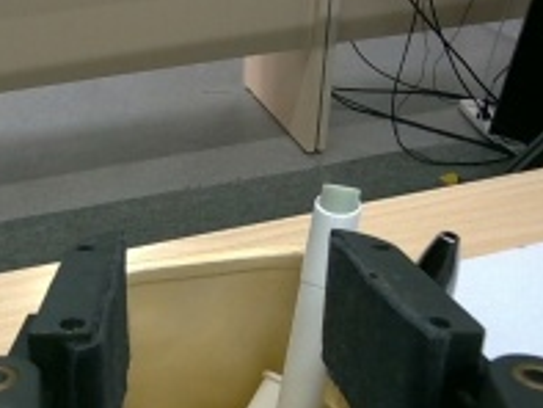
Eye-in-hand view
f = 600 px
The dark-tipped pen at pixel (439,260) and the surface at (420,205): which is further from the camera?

The surface at (420,205)

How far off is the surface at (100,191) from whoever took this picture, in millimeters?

About 1674 mm

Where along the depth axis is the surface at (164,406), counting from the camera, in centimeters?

About 20.4 cm

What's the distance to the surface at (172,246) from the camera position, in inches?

About 16.2 in

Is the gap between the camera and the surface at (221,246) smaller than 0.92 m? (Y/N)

Y

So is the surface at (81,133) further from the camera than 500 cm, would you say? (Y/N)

N

